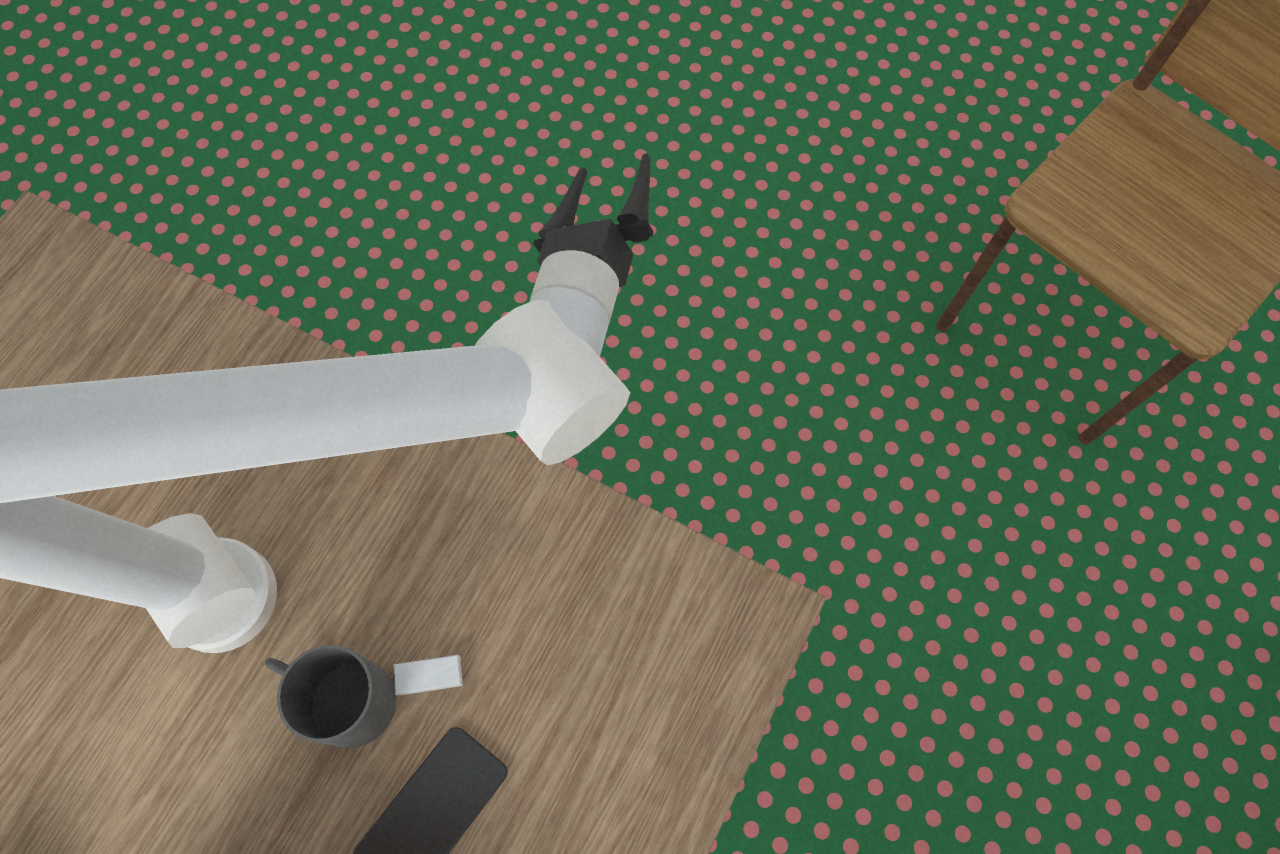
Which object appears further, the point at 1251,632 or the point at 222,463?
the point at 1251,632

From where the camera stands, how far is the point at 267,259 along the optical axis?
221.3cm

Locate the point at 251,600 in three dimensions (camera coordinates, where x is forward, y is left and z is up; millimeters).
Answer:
(988, 390, -174)

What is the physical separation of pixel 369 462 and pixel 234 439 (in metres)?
0.476

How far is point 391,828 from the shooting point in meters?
0.970

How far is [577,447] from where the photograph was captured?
2.617 feet

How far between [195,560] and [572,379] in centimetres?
44.3

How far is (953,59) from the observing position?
2.439 meters

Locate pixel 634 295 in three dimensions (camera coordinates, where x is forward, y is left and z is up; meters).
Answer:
(2.192, 0.012, 0.293)

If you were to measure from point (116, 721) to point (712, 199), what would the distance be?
1.676m

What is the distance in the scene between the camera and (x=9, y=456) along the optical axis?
0.577 m

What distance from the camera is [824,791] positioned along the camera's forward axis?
182.7cm

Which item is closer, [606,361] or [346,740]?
[346,740]

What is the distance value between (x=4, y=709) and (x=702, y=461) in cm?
132.2

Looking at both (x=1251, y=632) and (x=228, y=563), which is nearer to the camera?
(x=228, y=563)

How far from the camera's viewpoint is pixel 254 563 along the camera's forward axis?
1.035 m

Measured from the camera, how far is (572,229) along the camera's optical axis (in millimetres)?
844
